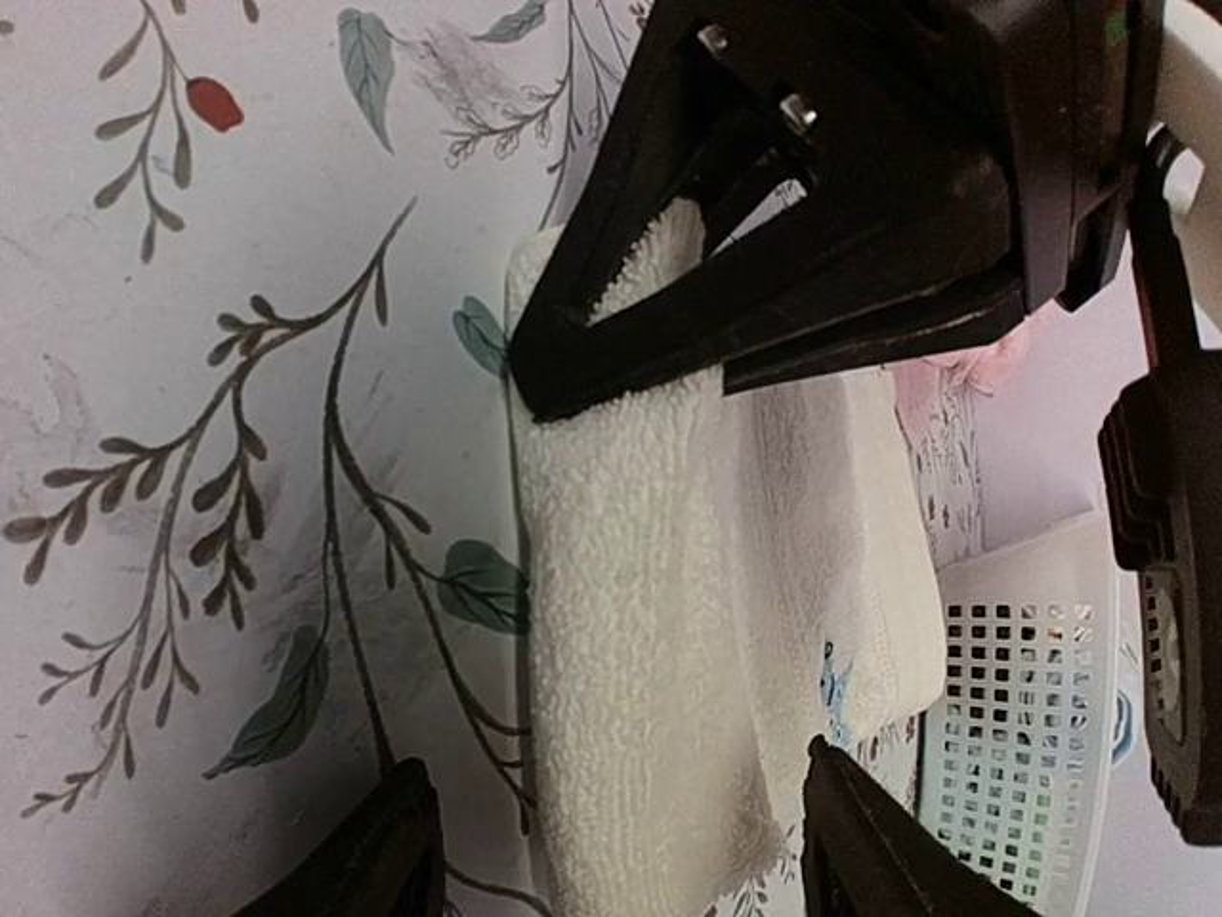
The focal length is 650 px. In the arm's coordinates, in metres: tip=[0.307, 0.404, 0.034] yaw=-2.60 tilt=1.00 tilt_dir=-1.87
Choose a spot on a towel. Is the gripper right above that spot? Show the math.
Towel: pixel (791, 507)
Going straight down, the gripper lands at: (620, 786)
Error right in the image: about 0.077 m
Error up in the image: about 0.049 m
Image right, in the arm's axes = (cos(yaw), sin(yaw)) = (cos(-2.60), sin(-2.60)) = (-0.857, -0.516)
Image up, in the arm's axes = (-sin(yaw), cos(yaw)) = (0.516, -0.857)
Move = error right * image right + error up * image up = 0.077 * (-0.857, -0.516) + 0.049 * (0.516, -0.857) = (-0.041, -0.082) m
Target = tip + move = (0.307, 0.404) + (-0.041, -0.082) = (0.266, 0.322) m
Distance to move = sqrt((-0.041)^2 + (-0.082)^2) = 0.092 m
Lined up (within 0.02 m)? 0.092 >= 0.02, so no
